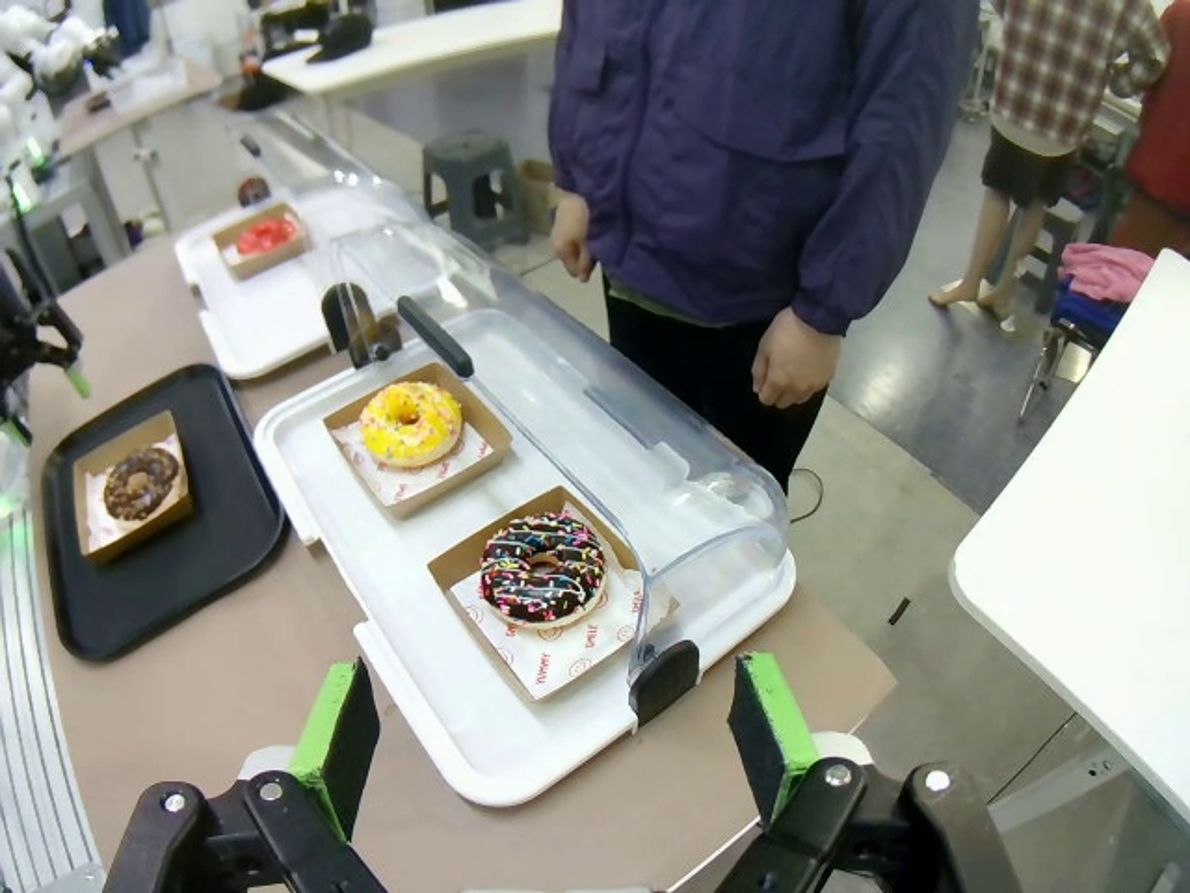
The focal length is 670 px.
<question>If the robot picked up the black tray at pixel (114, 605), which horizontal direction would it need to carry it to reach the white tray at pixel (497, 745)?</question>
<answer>Right.</answer>
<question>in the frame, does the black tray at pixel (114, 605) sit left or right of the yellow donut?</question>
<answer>Left.</answer>
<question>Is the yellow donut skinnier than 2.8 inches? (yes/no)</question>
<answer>No.</answer>
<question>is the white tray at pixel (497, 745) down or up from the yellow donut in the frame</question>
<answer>Down.</answer>
